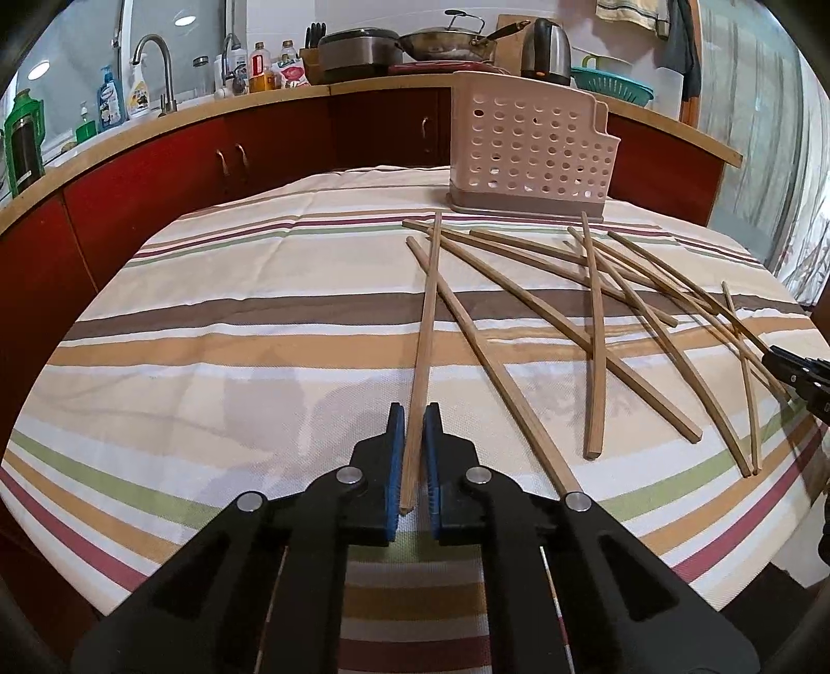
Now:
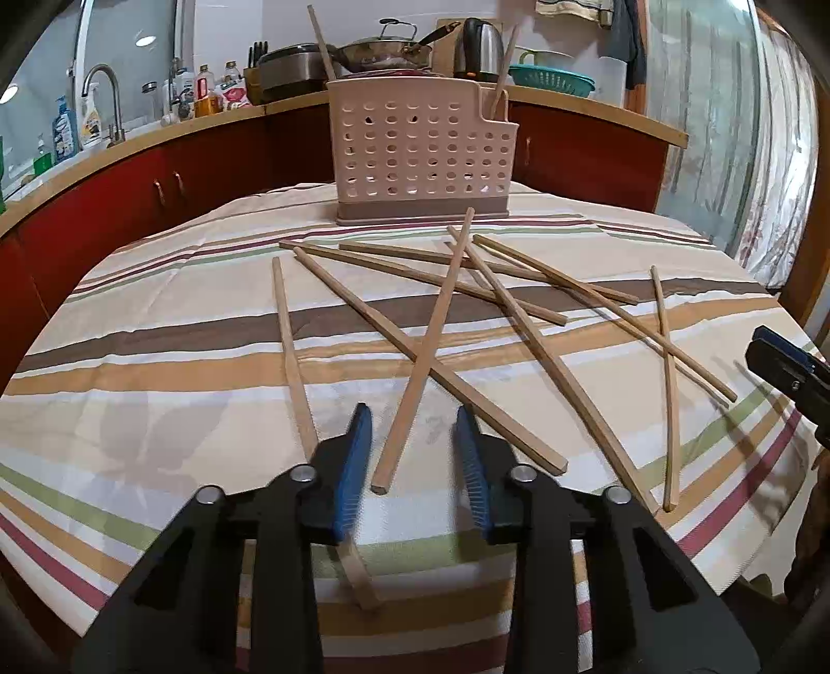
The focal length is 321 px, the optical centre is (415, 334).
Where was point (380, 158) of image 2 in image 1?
[504, 153]
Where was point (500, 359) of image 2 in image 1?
[641, 350]
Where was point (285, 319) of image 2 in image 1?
[454, 298]
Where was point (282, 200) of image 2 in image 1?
[368, 180]
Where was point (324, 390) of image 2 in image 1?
[518, 370]
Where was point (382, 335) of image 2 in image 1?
[548, 322]
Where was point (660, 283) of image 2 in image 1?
[730, 297]
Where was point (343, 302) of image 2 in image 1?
[500, 288]
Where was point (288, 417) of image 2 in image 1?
[491, 395]
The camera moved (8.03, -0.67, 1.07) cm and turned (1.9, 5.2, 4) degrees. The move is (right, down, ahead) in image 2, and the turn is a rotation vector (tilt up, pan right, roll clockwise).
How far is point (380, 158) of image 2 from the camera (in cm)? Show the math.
Match in image 1: (504, 153)
Lens distortion: too large to triangulate
Depth by eye ≈ 26.0 cm
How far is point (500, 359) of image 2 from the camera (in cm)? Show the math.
Match in image 1: (641, 350)
Lens distortion: too large to triangulate
Depth by eye ≈ 16.0 cm
